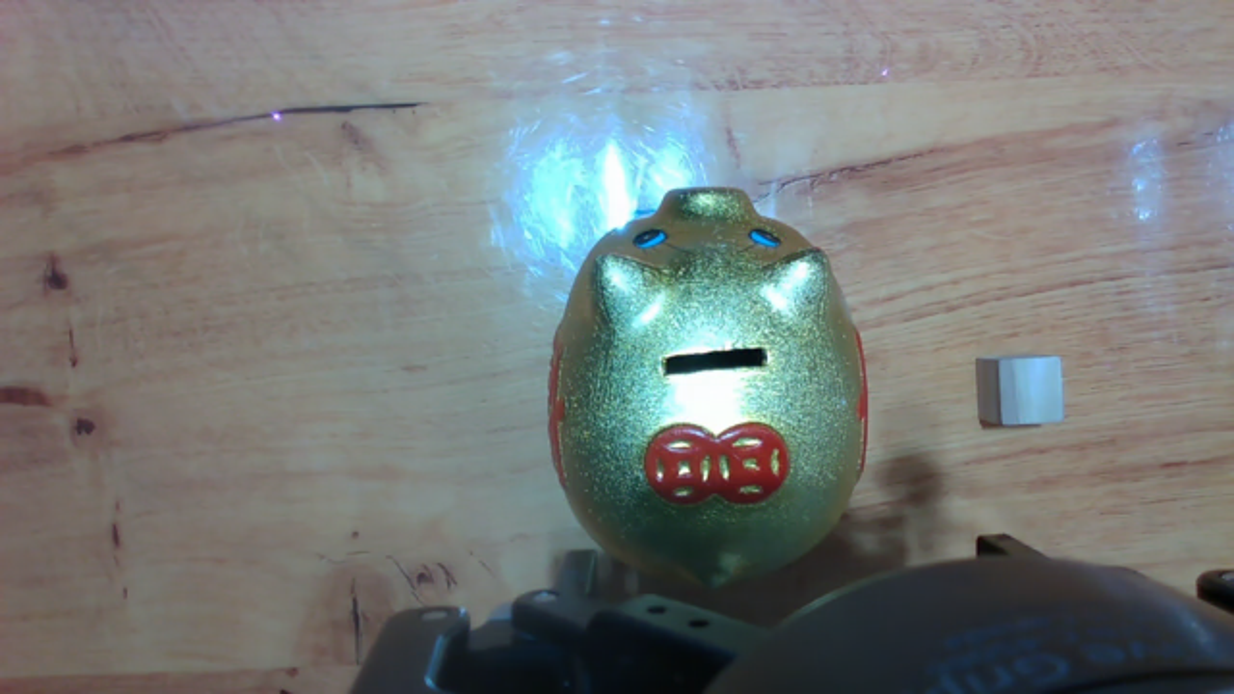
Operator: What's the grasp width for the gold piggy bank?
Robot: About 4.7 inches
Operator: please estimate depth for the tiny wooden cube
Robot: About 15.6 inches
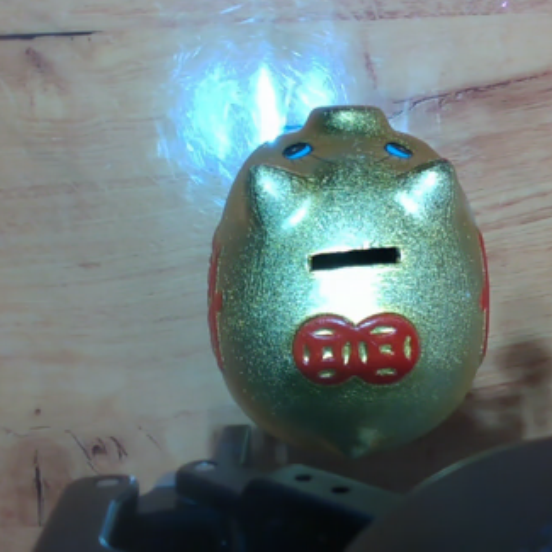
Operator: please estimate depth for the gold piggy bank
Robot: About 12.1 inches
